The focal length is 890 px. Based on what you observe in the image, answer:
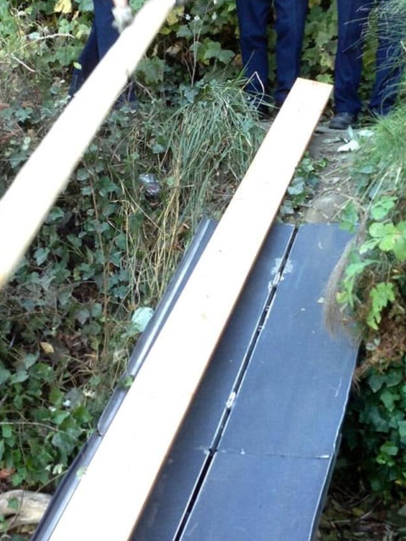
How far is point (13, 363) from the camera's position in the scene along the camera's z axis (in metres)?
4.02

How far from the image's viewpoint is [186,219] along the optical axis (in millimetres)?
4352

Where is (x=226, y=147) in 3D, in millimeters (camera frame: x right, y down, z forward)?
(119, -636, 4568)

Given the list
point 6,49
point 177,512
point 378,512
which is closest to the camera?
point 177,512

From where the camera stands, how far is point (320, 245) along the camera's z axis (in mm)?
3921

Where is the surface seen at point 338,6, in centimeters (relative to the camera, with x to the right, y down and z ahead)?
(76, -149, 491)

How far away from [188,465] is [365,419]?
780 millimetres

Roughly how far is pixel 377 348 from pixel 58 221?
1628 millimetres

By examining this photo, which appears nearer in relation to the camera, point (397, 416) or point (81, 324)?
point (397, 416)

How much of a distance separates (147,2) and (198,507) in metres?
2.90

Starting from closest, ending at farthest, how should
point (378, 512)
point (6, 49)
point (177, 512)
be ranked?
point (177, 512) → point (378, 512) → point (6, 49)

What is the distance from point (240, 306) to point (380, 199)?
2.41 feet

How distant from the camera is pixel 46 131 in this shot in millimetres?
4325

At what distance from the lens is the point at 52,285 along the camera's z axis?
13.5ft

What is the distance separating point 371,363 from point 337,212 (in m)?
0.91

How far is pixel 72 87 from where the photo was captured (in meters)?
4.89

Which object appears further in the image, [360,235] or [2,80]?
[2,80]

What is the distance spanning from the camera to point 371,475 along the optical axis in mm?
3760

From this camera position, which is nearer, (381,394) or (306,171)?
(381,394)

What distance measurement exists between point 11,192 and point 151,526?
4.74 feet

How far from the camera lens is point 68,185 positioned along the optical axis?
4297 mm

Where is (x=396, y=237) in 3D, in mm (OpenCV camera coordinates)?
(706, -121, 3263)

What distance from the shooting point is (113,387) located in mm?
3768
